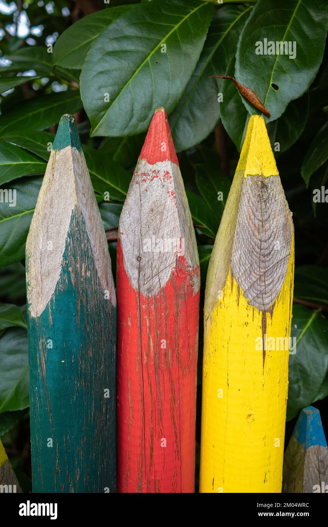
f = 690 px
The giant wooden pencil at <156, 323> from the green leaf at <200, 82>, distance?
291 millimetres
Jaw opening for the giant wooden pencil at <156, 323>?
68 millimetres
how big is the green leaf at <200, 82> lengthwise
167 millimetres
How wide is the yellow wooden pencil at <247, 329> where the fingers would close on it?
75 millimetres
Could you estimate how far the yellow wooden pencil at <247, 329> is from the camera?
614 millimetres
Camera-to-green leaf at <200, 82> range?
756 millimetres
